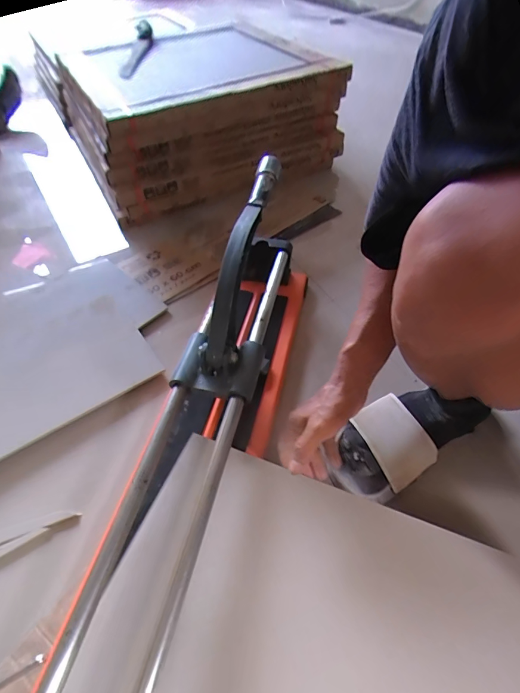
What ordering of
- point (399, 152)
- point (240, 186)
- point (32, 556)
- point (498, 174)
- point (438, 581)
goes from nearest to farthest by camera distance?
point (498, 174) < point (399, 152) < point (438, 581) < point (32, 556) < point (240, 186)

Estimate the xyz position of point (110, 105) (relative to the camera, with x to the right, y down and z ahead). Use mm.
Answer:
(-432, -695, 1080)

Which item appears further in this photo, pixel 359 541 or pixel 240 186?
pixel 240 186

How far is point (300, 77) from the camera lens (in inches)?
34.50

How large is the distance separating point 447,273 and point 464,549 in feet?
1.190

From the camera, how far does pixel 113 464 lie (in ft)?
1.733

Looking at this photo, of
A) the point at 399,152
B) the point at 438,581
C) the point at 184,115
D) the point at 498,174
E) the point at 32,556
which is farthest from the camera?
the point at 184,115

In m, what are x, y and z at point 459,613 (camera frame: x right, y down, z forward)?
(0.212, 0.284, 0.399)

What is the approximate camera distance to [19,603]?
0.434 meters

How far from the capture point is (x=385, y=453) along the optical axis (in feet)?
1.571

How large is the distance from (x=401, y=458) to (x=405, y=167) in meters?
0.344

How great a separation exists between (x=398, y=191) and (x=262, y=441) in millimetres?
360

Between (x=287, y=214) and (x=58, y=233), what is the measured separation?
602 mm

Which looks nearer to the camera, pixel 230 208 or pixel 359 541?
pixel 359 541

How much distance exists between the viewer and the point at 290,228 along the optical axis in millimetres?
858

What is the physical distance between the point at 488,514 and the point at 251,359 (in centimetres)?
36.6

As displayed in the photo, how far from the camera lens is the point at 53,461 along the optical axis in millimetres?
524

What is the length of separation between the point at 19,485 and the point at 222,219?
675mm

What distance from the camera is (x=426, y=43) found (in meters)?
0.232

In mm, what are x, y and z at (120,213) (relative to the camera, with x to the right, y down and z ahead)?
(-321, -306, 863)

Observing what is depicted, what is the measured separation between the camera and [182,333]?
0.691 meters

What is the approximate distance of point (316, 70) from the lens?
34.80 inches

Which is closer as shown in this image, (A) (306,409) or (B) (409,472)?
(A) (306,409)
